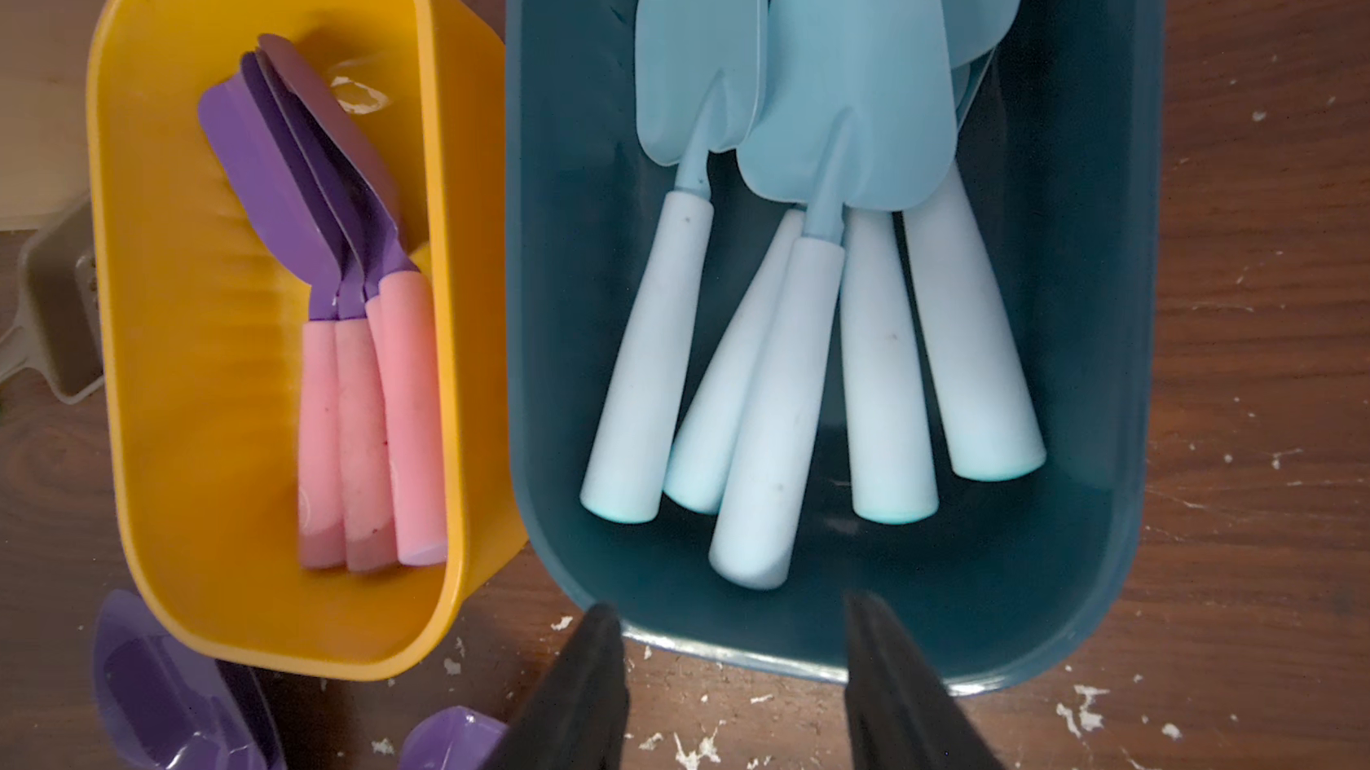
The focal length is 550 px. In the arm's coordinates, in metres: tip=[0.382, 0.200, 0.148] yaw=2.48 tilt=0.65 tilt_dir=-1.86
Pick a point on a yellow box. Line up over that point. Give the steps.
Yellow box: pixel (160, 254)
Going straight down, the gripper lands at: (785, 526)
Gap right in the picture ≈ -0.270 m
Gap up in the picture ≈ 0.094 m
Picture right, in the arm's axes = (cos(yaw), sin(yaw)) = (cos(2.48), sin(2.48)) = (-0.789, 0.614)
Picture up, in the arm's axes = (-sin(yaw), cos(yaw)) = (-0.614, -0.789)
Move = gap right × picture right + gap up × picture up = -0.270 × (-0.789, 0.614) + 0.094 × (-0.614, -0.789) = (0.155, -0.240) m
Goal = tip + move = (0.382, 0.200) + (0.155, -0.240) = (0.537, -0.040) m
Length of the move = √(0.155² + (-0.240)²) = 0.286 m
Already lined up (within 0.02 m)? 0.286 ≥ 0.02, so no
